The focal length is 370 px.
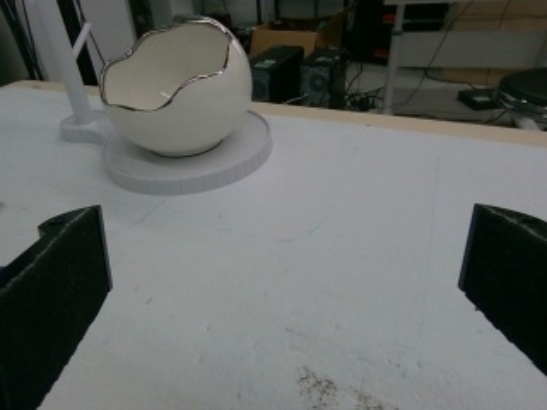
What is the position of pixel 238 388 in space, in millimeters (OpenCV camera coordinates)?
(-17, 87, 174)

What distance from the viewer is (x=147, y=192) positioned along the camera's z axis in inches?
12.18

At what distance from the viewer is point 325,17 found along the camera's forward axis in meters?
2.665

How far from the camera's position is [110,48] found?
7.107 ft

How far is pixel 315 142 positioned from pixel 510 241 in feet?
0.980

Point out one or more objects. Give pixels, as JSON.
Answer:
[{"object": "white egg-shaped bowl", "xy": [176, 84]}]

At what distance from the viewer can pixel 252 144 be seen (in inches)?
13.70

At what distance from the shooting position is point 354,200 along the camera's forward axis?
29.2 cm

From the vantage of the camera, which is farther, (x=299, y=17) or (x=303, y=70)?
(x=299, y=17)

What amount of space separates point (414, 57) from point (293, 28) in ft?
3.413

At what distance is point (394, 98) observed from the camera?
207.2cm

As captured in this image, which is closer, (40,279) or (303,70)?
(40,279)

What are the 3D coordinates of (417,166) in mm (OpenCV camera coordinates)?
(123, -33, 330)

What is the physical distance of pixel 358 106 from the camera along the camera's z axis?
2044mm

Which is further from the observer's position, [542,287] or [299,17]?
[299,17]

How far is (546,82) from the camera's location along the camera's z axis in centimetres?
98.4

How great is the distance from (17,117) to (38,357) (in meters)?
0.535

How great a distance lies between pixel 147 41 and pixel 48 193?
172 mm
